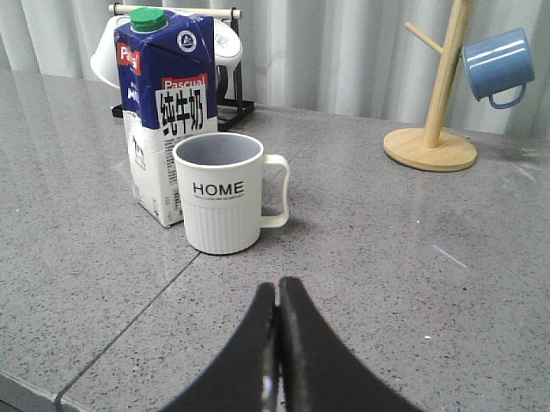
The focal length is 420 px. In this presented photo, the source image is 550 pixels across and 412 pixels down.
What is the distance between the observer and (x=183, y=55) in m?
0.372

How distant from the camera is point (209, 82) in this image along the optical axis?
402 millimetres

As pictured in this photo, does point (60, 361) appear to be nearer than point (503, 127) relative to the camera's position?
Yes

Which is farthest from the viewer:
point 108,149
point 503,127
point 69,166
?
point 503,127

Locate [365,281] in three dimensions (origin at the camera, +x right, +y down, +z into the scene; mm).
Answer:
(83, 75, 376)

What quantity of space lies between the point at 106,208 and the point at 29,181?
12.9 centimetres

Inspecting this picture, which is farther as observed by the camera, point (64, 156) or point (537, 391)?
point (64, 156)

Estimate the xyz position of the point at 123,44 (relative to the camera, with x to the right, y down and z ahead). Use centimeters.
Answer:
(-13.2, -13.5, 37.7)

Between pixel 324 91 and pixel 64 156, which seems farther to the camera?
pixel 324 91

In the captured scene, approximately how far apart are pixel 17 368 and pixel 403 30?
2.287 ft

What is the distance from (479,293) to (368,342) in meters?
0.119

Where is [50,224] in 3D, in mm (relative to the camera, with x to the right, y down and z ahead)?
(-234, 30, 449)

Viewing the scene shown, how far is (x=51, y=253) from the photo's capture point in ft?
1.330

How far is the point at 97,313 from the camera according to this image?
0.340m

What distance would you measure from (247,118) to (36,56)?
0.639m

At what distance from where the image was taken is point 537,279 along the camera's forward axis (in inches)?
14.96

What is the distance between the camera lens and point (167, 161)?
0.408 meters

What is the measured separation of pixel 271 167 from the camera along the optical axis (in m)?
0.574

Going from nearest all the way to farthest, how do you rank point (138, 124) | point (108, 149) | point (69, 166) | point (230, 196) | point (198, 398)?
point (198, 398)
point (230, 196)
point (138, 124)
point (69, 166)
point (108, 149)

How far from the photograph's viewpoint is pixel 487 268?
39.4 centimetres

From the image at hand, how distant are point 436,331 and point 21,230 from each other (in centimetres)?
40.5

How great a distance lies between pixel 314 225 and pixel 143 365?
224 mm

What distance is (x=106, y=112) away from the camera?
75.9 centimetres
